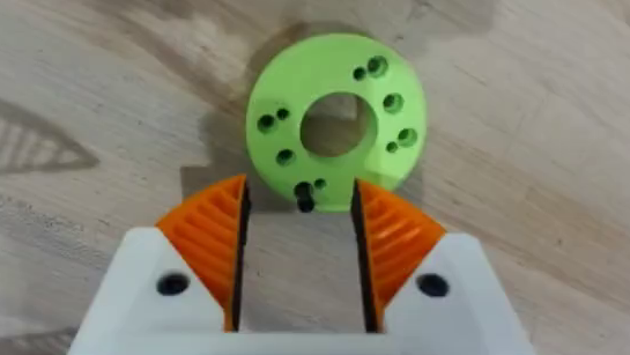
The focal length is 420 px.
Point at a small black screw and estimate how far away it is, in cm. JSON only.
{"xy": [304, 198], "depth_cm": 20.8}
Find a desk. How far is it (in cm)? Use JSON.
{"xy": [38, 66], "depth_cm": 19.8}
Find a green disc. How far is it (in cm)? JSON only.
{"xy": [335, 128], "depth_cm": 22.1}
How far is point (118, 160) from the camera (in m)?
0.22
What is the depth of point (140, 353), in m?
0.10
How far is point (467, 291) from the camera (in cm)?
11.5
